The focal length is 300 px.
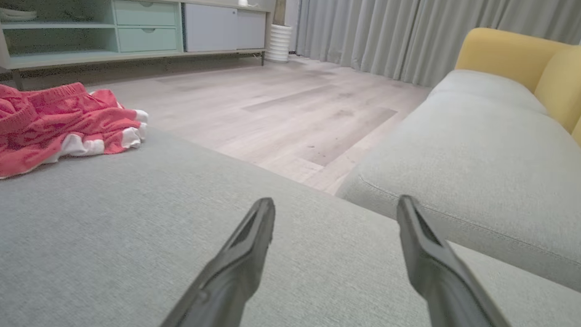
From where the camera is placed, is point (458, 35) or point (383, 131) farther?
point (458, 35)

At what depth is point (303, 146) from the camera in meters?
1.456

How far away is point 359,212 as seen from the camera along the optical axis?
1.238 feet

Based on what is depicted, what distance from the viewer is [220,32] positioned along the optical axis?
2.510 metres

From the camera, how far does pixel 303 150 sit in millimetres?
1415

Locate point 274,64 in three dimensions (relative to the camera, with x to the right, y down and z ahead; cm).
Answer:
(-15.9, -100.1, 320.5)

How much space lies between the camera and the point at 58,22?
171.5cm

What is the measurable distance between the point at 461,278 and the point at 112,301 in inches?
9.41

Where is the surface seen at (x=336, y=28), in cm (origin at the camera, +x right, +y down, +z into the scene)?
(56.2, -161.9, 369.5)

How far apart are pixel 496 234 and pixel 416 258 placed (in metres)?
0.446

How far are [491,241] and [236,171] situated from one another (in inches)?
15.46

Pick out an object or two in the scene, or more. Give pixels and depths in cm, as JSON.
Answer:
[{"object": "garment", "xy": [29, 126], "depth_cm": 37.8}]

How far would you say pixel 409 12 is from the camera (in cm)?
319.1

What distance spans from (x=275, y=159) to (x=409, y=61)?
2.724 metres

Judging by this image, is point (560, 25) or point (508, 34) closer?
point (508, 34)

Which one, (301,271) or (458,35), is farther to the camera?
(458,35)

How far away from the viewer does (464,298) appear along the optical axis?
0.201 feet

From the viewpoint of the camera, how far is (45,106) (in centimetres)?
40.9
